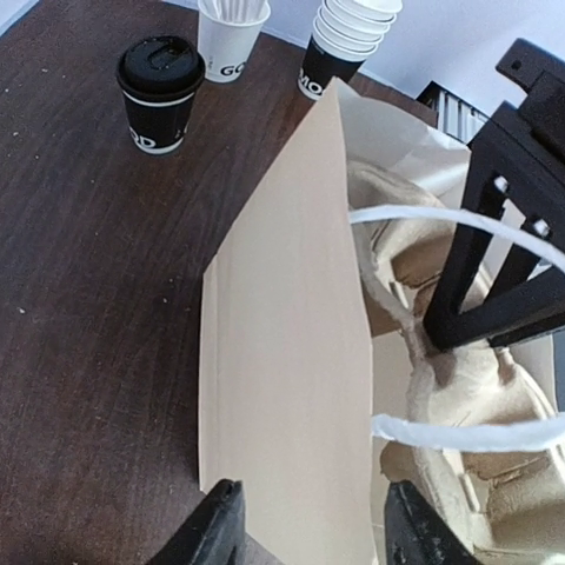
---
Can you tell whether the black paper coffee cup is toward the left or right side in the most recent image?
left
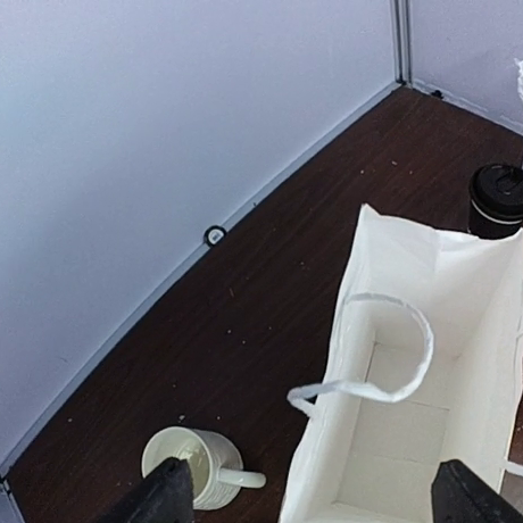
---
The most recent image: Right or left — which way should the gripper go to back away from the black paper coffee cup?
left
